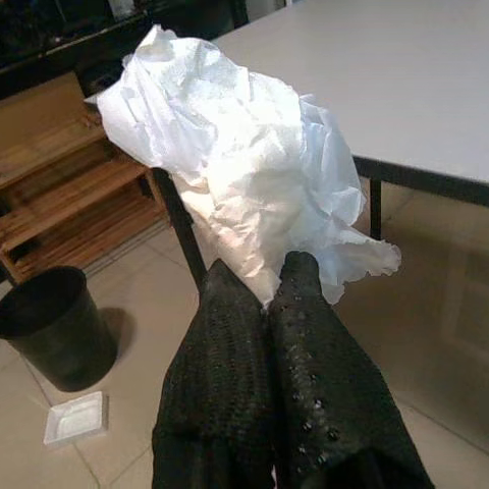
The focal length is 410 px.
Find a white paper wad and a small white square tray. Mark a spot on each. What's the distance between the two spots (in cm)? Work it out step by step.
White paper wad: at (260, 162), depth ~ 8.2 cm
Small white square tray: at (78, 418), depth ~ 98.4 cm
Offset across the image ~ 54.8 cm
Depth offset = 98.4 - 8.2 = 90.2 cm
Distance = sqrt(offset across the image**2 + depth offset**2) = sqrt(54.8**2 + 90.2**2) = 105.5 cm
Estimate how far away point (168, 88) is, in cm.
8.7
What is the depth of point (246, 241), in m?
0.08
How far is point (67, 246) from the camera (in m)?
1.46
